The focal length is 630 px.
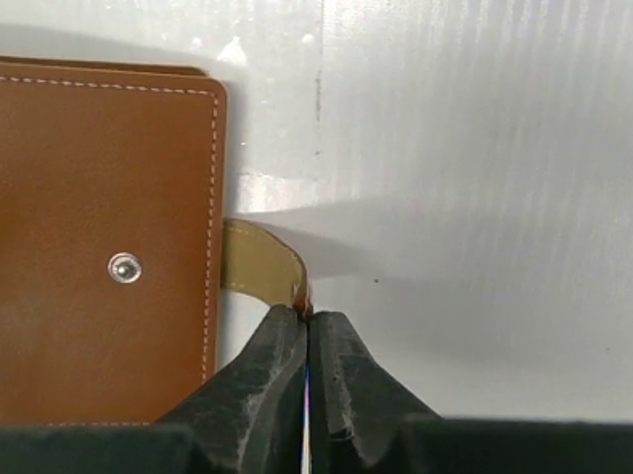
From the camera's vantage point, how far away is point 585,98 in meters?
0.162

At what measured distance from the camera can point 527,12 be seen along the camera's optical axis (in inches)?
6.21

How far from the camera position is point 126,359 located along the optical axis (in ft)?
0.589

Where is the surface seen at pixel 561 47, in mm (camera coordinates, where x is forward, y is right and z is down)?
(159, 62, -48)

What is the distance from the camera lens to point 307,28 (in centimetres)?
16.4

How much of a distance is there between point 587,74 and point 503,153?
2.8cm

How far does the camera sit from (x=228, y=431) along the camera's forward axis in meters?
0.077

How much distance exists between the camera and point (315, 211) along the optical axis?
0.582 feet

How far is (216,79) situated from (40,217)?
0.060 meters

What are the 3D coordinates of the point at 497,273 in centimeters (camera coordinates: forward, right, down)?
(17.8, 5.1, 1.0)

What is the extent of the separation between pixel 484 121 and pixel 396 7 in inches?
1.47

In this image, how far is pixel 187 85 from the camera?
16.1 centimetres

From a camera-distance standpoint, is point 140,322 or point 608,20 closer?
point 608,20

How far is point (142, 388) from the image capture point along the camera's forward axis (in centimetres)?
18.2

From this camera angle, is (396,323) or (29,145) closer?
(29,145)

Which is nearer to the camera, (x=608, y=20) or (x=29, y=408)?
(x=608, y=20)

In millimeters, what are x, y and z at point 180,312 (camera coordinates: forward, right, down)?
(177, -38, 21)

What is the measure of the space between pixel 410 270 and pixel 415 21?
0.220 feet

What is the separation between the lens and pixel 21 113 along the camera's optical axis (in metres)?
0.160

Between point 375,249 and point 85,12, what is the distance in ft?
0.331

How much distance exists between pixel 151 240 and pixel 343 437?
0.110 metres
